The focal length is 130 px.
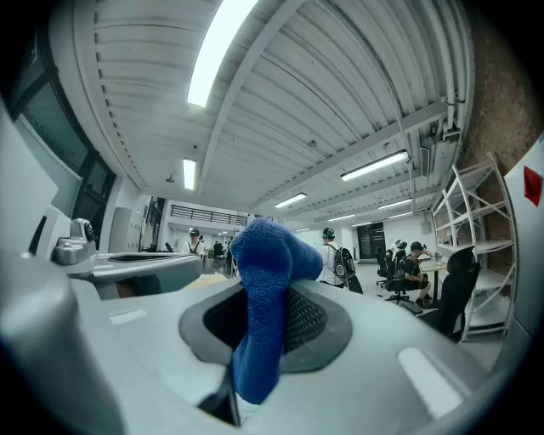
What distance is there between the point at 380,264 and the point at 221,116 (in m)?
4.675

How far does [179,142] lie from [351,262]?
3.200m

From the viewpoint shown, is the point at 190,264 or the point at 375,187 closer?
the point at 190,264

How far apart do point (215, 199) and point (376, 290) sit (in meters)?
5.400

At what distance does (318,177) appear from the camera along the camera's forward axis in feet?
7.987

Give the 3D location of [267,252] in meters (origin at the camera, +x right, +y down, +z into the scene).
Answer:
(-0.002, 0.025, 0.079)

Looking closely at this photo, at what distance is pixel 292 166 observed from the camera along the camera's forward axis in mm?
2438

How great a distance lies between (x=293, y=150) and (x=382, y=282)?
14.220 feet

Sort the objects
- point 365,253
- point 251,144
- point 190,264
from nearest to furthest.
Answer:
point 190,264 < point 251,144 < point 365,253

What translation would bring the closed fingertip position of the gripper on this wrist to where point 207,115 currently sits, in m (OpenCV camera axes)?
(-0.790, -1.306, 1.192)

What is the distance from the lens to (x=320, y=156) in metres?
2.120

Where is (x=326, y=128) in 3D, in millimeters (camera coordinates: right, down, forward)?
(800, -1194, 1526)

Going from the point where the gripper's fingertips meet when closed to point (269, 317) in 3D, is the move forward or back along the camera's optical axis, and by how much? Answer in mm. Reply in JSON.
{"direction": "back", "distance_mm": 39}

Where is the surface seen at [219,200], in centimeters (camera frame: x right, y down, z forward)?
(-167.2, -40.1, 405.2)

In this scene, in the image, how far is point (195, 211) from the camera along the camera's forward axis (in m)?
4.507

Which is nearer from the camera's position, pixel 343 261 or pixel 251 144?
pixel 343 261

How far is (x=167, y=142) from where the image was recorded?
1.620m

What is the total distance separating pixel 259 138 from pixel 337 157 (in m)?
1.355

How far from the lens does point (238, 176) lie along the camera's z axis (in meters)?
2.807

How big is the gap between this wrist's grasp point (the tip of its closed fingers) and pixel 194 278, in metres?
0.072

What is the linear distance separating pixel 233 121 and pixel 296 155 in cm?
120.3

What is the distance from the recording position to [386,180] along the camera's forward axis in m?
2.569

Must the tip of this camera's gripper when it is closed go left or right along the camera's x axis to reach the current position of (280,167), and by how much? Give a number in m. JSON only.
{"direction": "right", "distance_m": 0.224}

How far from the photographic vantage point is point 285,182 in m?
3.092

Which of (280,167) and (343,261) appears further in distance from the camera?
(280,167)

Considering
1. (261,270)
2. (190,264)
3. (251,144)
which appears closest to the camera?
(261,270)

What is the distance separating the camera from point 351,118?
50.81 inches
